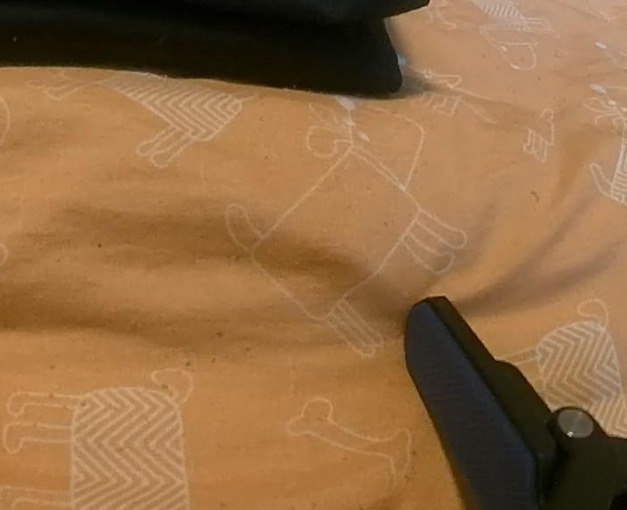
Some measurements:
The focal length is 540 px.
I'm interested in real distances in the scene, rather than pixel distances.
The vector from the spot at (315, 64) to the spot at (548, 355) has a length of 97 millimetres.
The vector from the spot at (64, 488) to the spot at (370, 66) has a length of 130 millimetres.
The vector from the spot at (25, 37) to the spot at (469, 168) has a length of 126 millimetres.
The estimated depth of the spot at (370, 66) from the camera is 149 millimetres.
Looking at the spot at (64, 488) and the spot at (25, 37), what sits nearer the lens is the spot at (64, 488).
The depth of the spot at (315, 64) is 144 millimetres.
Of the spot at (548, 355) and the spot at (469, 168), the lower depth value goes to the spot at (548, 355).
